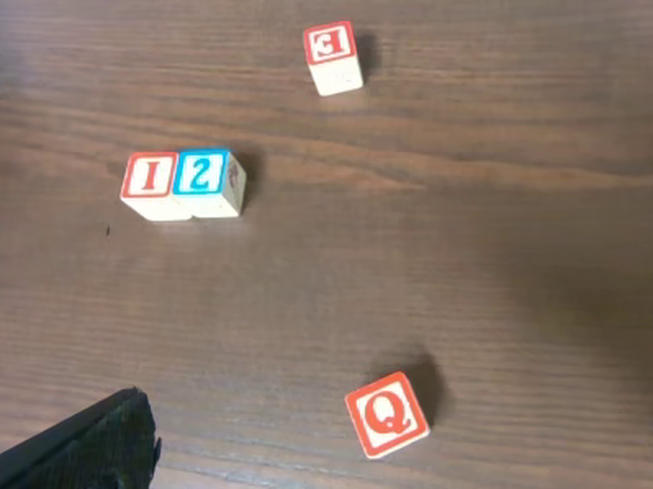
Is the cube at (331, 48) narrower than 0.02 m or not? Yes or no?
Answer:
no
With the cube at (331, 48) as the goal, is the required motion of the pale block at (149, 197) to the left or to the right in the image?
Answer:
right
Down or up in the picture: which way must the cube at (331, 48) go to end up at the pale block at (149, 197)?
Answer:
down
